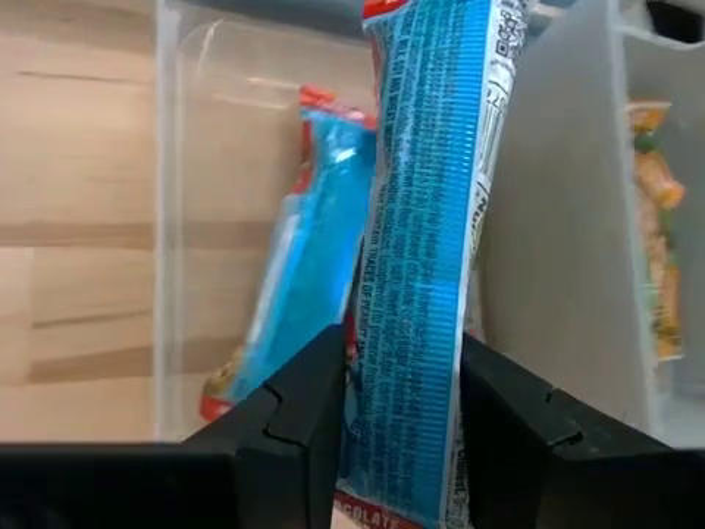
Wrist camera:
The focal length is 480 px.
[INFO] distance camera to the spot at [128, 131]: 17.7 centimetres.
[INFO] camera depth of the spot at [451, 85]: 8.6 centimetres.
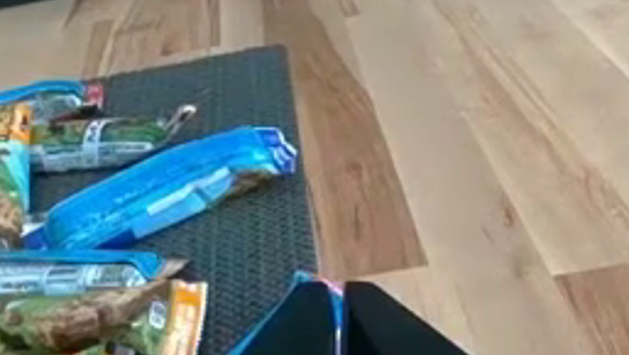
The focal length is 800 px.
[INFO] distance camera to the spot at [145, 64]: 54.0 centimetres.
[INFO] camera depth of the spot at [243, 228]: 36.0 centimetres.
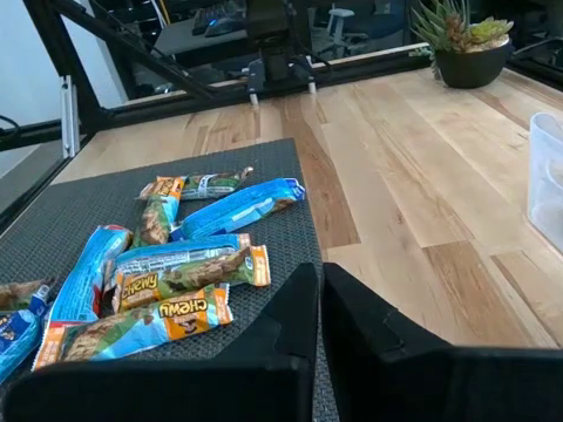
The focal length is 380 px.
[INFO] distance camera to the spot at [54, 338]: 26.5 centimetres.
[INFO] camera depth of the spot at [184, 87]: 71.2 centimetres.
